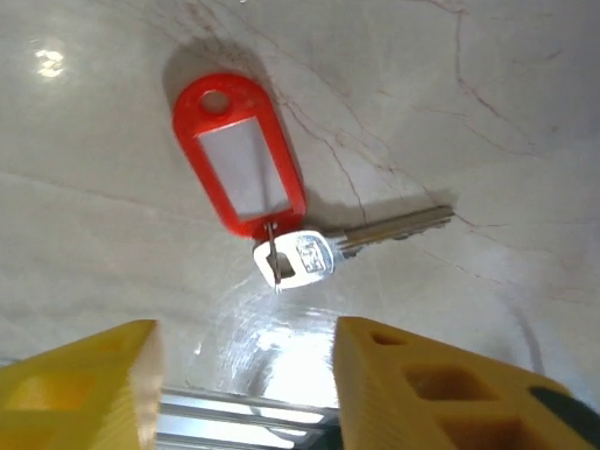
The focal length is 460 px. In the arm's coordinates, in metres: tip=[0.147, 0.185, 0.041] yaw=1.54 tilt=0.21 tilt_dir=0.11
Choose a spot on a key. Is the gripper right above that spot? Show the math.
Key: at (297, 254)
Where the gripper would land: (240, 223)
Error right in the picture ≈ 0.015 m
Error up in the picture ≈ -0.012 m
Picture right, in the arm's axes = (cos(yaw), sin(yaw)) = (cos(1.54), sin(1.54)) = (0.031, 1.000)
Picture up, in the arm's axes = (-sin(yaw), cos(yaw)) = (-1.000, 0.031)
Move = error right × picture right + error up × picture up = 0.015 × (0.031, 1.000) + (-0.012) × (-1.000, 0.031) = (0.012, 0.015) m
New position = tip + move = (0.147, 0.185) + (0.012, 0.015) = (0.159, 0.200) m
Length of the move = √(0.012² + 0.015²) = 0.019 m
Lined up (within 0.02 m)? 0.019 < 0.02, so yes
